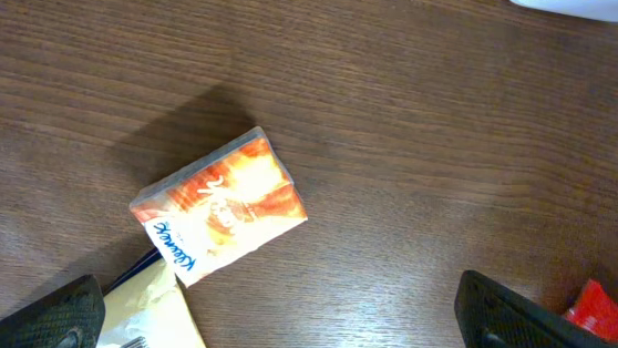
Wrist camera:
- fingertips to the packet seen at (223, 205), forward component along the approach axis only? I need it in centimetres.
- About 8 cm.
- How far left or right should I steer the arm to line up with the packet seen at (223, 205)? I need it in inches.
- Left 1 in.
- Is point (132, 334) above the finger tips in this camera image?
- No.
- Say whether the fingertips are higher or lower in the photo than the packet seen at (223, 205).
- Lower.
